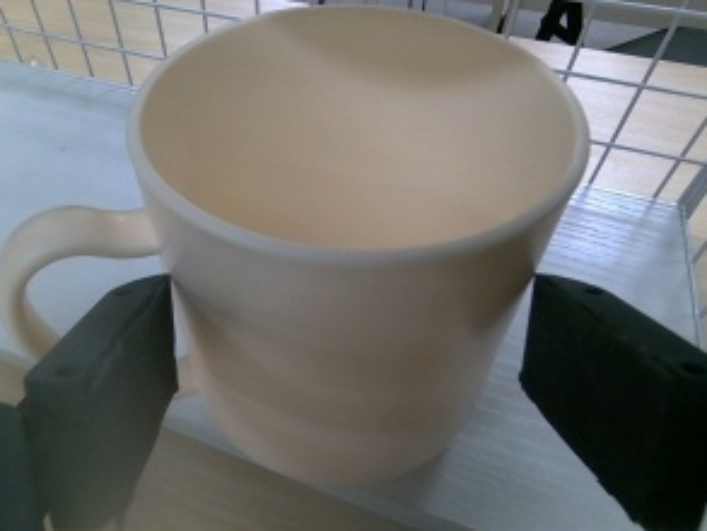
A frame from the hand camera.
Which of pixel [68, 228] or the cream mug at pixel [360, 228] is the shorter distance from the camera? Pixel [68, 228].
Of pixel [92, 442] and pixel [242, 76], which is a longer way from the camera? Pixel [242, 76].
Depth comparison between pixel [570, 208] and pixel [285, 148]: which is farther? Pixel [570, 208].
